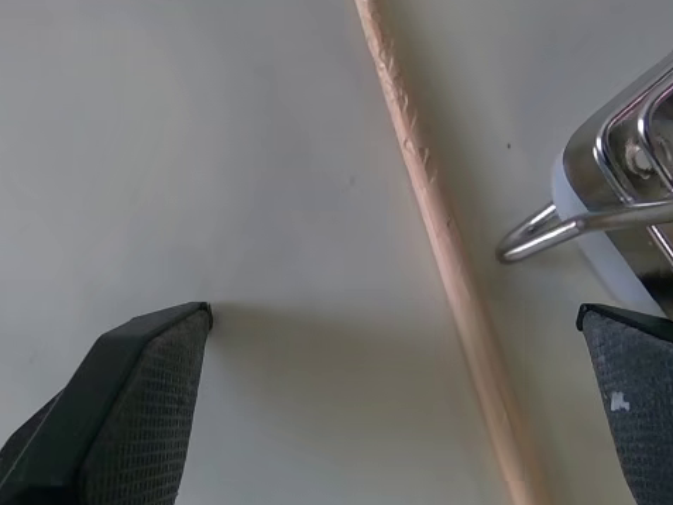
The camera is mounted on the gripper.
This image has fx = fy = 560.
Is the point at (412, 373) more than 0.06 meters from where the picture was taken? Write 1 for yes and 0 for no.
1
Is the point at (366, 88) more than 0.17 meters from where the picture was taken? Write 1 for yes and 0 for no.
0
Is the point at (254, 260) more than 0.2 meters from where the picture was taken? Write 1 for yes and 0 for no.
0
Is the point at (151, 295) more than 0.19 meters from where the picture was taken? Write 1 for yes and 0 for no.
0
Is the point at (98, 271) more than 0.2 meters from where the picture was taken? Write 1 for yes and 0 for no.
0
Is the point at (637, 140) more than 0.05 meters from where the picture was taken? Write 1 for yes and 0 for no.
1
